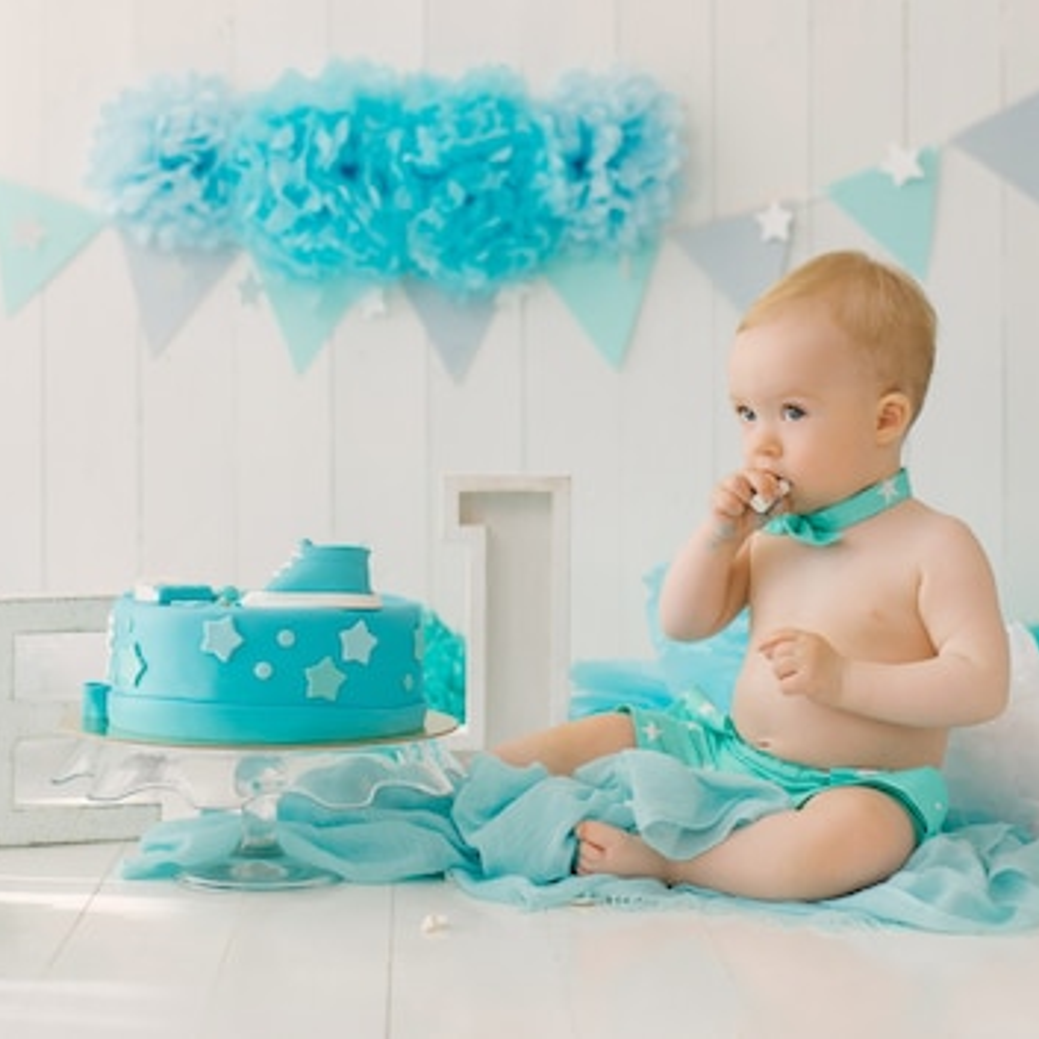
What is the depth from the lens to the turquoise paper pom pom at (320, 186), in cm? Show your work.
Edges: (335, 62), (333, 280)
Real size across the view ≈ 29.9 cm
Size in the image = √((335 − 333)² + (280 − 62)²) = 218 px
Focal length ≈ 2150 px
Distance from the camera = focal length × real size / size in the image = 2150 × 29.9 / 218 = 294.9 cm
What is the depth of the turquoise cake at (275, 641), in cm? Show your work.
Edges: (84, 687), (424, 671)
Real size across the view ≈ 30.9 cm
Size in the image = √((424 − 84)² + (687 − 671)²) = 340 px
Distance from the camera = focal length × real size / size in the image = 2150 × 30.9 / 340 = 195.4 cm
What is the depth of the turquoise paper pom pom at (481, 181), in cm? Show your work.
Edges: (478, 68), (478, 294)
Real size across the view ≈ 30.9 cm
Size in the image = 294 − 68 = 226 px
Distance from the camera = focal length × real size / size in the image = 2150 × 30.9 / 226 = 294.0 cm
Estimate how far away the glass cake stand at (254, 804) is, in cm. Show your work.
Edges: (55, 781), (458, 758)
Real size across the view ≈ 38.8 cm
Size in the image = √((458 − 55)² + (781 − 758)²) = 404 px
Distance from the camera = focal length × real size / size in the image = 2150 × 38.8 / 404 = 206.5 cm
